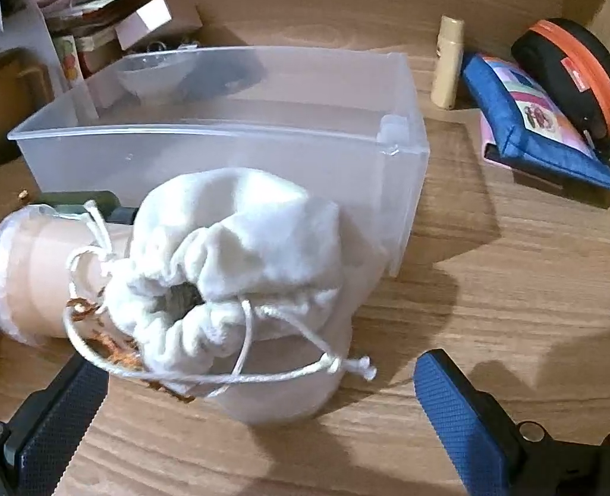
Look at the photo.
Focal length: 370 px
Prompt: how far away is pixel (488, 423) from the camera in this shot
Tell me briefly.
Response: 71 millimetres from the camera.

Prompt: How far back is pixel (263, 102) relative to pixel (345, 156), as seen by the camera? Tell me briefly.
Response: 149 millimetres more distance.

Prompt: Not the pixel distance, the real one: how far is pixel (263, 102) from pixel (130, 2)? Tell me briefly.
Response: Approximately 226 millimetres.

